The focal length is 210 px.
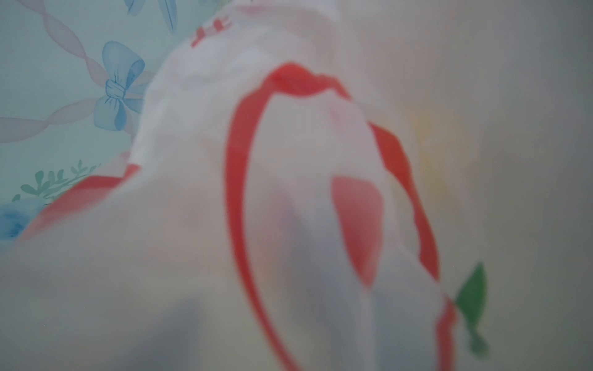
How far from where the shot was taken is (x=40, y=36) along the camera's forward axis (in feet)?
0.939

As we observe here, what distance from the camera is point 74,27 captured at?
1.005 feet

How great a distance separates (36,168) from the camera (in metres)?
0.343

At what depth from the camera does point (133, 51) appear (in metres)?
0.370

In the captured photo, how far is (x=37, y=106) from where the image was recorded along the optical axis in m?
0.313

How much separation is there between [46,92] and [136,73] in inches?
5.07

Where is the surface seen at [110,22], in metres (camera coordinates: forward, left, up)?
(0.332, 0.270, 0.244)

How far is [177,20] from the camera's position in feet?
1.299

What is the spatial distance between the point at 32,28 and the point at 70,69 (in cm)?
5.2

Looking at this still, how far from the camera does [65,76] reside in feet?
1.052

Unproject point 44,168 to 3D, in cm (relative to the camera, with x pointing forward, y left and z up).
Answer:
(35.1, 39.8, 2.7)

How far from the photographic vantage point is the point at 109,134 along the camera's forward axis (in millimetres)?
397

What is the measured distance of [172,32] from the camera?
400 millimetres

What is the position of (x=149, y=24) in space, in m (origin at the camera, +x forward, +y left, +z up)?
(0.368, 0.231, 0.266)
